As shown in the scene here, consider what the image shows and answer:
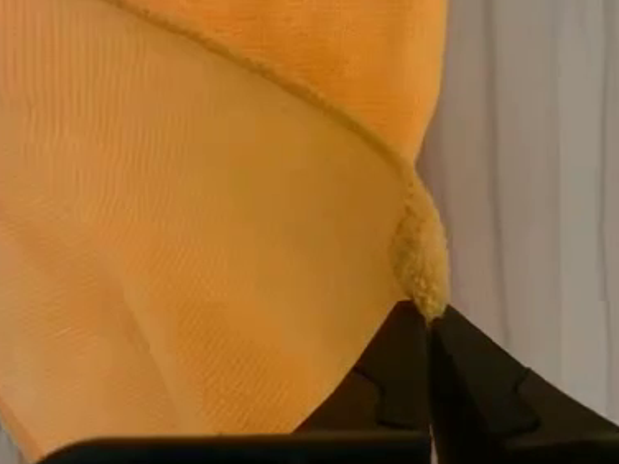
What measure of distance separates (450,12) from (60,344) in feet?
0.543

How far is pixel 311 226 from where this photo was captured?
0.579ft

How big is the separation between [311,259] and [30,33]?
10.6 centimetres

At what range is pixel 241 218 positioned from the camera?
0.179 metres

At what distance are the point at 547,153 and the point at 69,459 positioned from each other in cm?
17.3

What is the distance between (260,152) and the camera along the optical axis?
17.5 centimetres

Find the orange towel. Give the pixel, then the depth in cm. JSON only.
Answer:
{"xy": [190, 163], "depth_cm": 17.7}

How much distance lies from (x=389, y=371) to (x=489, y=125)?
0.407 ft

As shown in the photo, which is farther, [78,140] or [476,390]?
[78,140]

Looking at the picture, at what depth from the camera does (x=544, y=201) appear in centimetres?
17.8

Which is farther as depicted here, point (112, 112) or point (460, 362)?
point (112, 112)

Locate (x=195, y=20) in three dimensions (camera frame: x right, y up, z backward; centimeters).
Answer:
(-3.4, 6.4, -16.9)

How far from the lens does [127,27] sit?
0.169 metres

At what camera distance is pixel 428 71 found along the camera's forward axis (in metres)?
0.165

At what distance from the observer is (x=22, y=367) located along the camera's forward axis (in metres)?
0.186

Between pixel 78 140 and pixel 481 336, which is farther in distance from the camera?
pixel 78 140

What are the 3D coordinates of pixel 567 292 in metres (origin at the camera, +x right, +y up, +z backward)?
(0.093, -0.022, -0.184)

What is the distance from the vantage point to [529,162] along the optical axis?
17.6 centimetres
